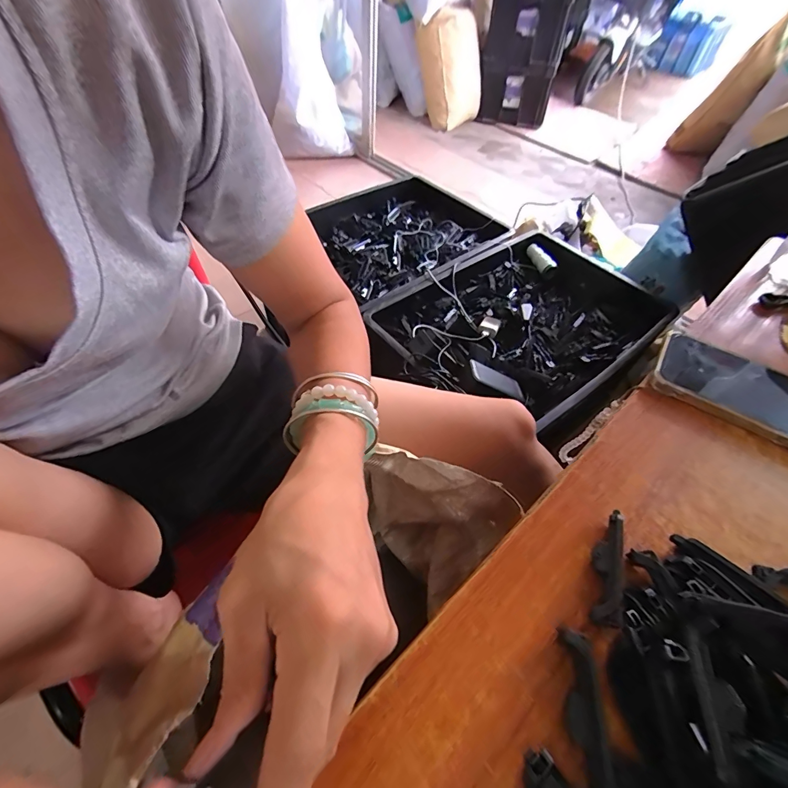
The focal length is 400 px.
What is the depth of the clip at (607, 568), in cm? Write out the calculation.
Edge pixels: (614, 510), (613, 627)
Actual size ≈ 7.4 cm
Size in the image = sqrt((614 - 613)^2 + (627 - 510)^2) = 117 px
Depth = focal length * actual size / size in the image = 400 * 7.4 / 117 = 25.3 cm
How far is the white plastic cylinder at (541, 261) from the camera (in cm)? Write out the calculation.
Edge pixels: (527, 247), (551, 270)
Actual size ≈ 8.7 cm
Size in the image = sqrt((551 - 527)^2 + (270 - 247)^2) = 33 px
Depth = focal length * actual size / size in the image = 400 * 8.7 / 33 = 105.5 cm
